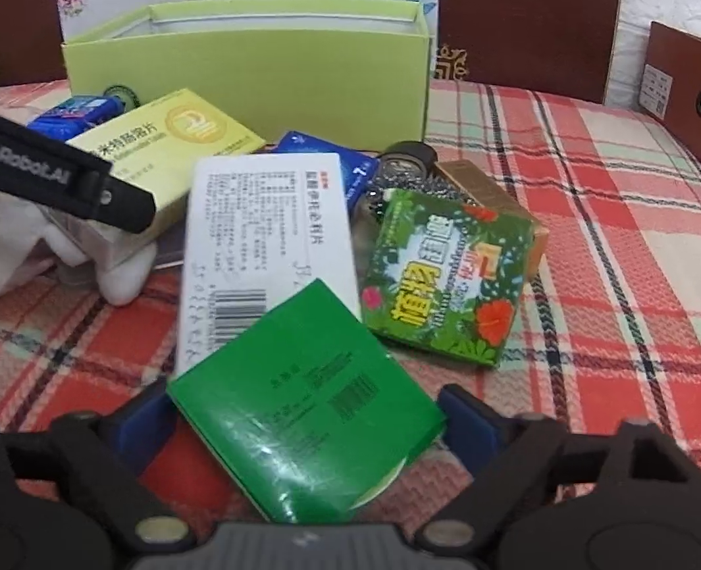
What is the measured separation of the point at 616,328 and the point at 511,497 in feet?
0.583

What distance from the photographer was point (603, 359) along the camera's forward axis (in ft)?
0.639

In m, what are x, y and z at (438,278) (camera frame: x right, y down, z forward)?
(0.034, -0.003, 0.188)

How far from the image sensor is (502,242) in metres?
0.184

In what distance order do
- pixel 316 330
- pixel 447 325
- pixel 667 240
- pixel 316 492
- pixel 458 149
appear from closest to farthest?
pixel 316 492
pixel 316 330
pixel 447 325
pixel 667 240
pixel 458 149

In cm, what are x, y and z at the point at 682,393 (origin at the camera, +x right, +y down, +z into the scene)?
(14.9, 4.9, 17.7)

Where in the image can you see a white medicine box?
[264,239]

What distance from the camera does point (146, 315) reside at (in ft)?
0.664

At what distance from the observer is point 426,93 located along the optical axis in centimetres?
30.5

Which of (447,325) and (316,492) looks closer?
(316,492)

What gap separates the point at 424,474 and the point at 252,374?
0.228 ft

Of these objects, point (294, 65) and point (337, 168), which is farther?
point (294, 65)

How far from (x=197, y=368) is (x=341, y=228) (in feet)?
0.302

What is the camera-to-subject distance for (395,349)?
7.73 inches

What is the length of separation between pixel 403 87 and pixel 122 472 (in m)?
0.293

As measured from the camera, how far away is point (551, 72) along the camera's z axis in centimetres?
47.9

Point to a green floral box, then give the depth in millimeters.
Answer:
(442, 279), 188 millimeters

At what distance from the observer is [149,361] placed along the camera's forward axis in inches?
7.15

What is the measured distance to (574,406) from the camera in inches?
6.88
